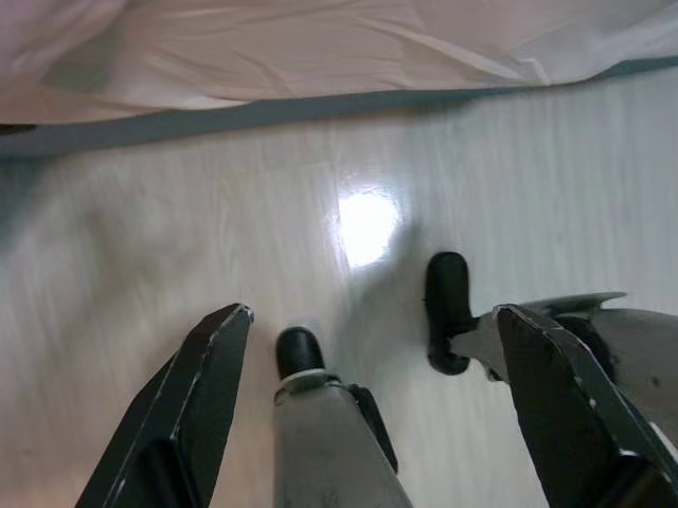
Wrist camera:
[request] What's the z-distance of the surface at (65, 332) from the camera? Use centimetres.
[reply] 60.3 centimetres
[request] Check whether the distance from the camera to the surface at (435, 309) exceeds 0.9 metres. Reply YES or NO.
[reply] NO
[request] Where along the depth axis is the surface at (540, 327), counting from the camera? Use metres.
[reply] 0.093 metres
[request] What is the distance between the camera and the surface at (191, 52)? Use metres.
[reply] 0.284 metres
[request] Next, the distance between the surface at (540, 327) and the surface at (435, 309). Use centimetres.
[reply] 57.5 centimetres
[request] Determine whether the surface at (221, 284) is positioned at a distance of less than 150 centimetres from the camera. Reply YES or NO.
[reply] YES
